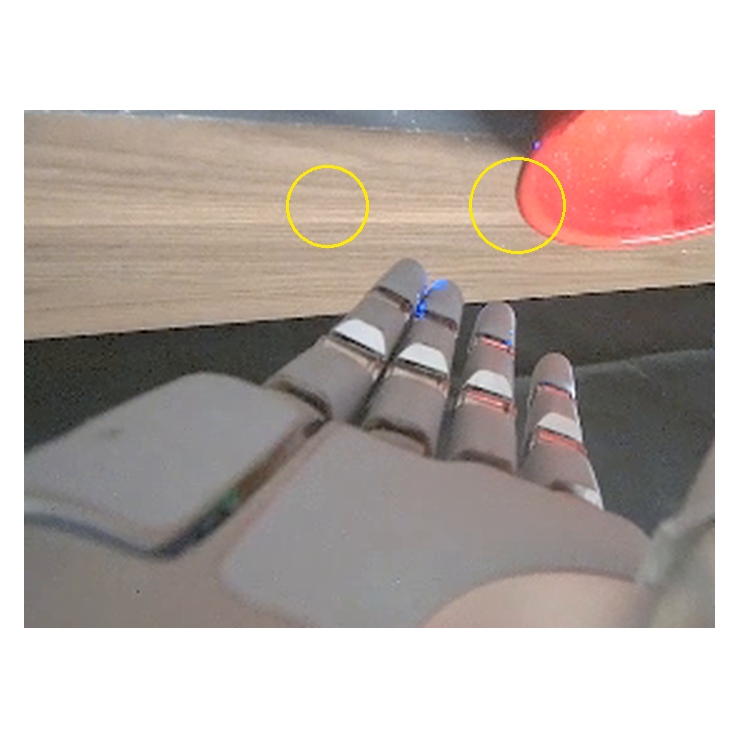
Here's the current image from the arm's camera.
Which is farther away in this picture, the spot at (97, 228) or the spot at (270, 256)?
The more distant is the spot at (270, 256).
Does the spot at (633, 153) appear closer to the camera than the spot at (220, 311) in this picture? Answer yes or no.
yes
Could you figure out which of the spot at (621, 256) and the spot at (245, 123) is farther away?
The spot at (621, 256) is the farther one.
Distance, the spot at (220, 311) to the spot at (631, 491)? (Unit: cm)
It's about 37.3 centimetres.
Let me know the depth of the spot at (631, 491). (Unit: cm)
Roughly 48.1 centimetres.
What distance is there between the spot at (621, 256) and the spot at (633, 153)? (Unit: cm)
It's about 22.7 centimetres.
